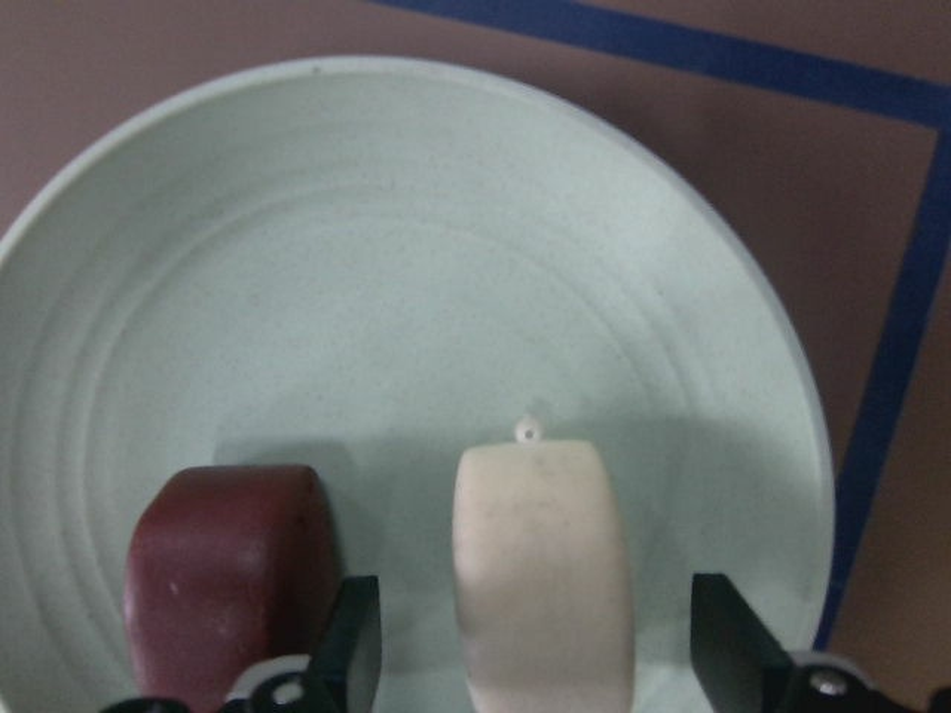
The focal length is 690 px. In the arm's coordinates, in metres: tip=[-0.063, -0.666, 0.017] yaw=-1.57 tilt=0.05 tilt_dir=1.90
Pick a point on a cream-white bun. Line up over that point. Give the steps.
Cream-white bun: pixel (543, 580)
Where the gripper would land: (532, 605)
Error right in the picture: about 0.001 m
Error up in the picture: about 0.018 m
Picture right, in the arm's axes = (cos(yaw), sin(yaw)) = (cos(-1.57), sin(-1.57)) = (0.001, -1.000)
Picture up, in the arm's axes = (-sin(yaw), cos(yaw)) = (1.000, 0.001)
Move = error right * picture right + error up * picture up = 0.001 * (0.001, -1.000) + 0.018 * (1.000, 0.001) = (0.018, -0.001) m
Target = tip + move = (-0.063, -0.666) + (0.018, -0.001) = (-0.045, -0.667) m
Length of the move = sqrt(0.018^2 + (-0.001)^2) = 0.018 m
Lined up before the move (within 0.02 m)? 0.018 < 0.02, so yes
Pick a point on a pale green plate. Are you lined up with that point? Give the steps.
Pale green plate: pixel (370, 269)
Where the gripper would land: (532, 605)
Error right in the picture: about -0.038 m
Error up in the picture: about 0.078 m
Picture right, in the arm's axes = (cos(yaw), sin(yaw)) = (cos(-1.57), sin(-1.57)) = (0.001, -1.000)
Picture up, in the arm's axes = (-sin(yaw), cos(yaw)) = (1.000, 0.001)
Move = error right * picture right + error up * picture up = -0.038 * (0.001, -1.000) + 0.078 * (1.000, 0.001) = (0.078, 0.038) m
Target = tip + move = (-0.063, -0.666) + (0.078, 0.038) = (0.015, -0.628) m
Length of the move = sqrt(0.078^2 + 0.038^2) = 0.087 m
Lined up (within 0.02 m)? 0.087 >= 0.02, so no
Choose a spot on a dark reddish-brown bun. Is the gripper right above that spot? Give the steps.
Dark reddish-brown bun: pixel (232, 572)
Where the gripper would land: (532, 605)
Error right in the picture: about -0.061 m
Error up in the picture: about 0.018 m
Picture right, in the arm's axes = (cos(yaw), sin(yaw)) = (cos(-1.57), sin(-1.57)) = (0.001, -1.000)
Picture up, in the arm's axes = (-sin(yaw), cos(yaw)) = (1.000, 0.001)
Move = error right * picture right + error up * picture up = -0.061 * (0.001, -1.000) + 0.018 * (1.000, 0.001) = (0.018, 0.061) m
Target = tip + move = (-0.063, -0.666) + (0.018, 0.061) = (-0.045, -0.605) m
Length of the move = sqrt(0.018^2 + 0.061^2) = 0.064 m
Lined up (within 0.02 m)? 0.064 >= 0.02, so no
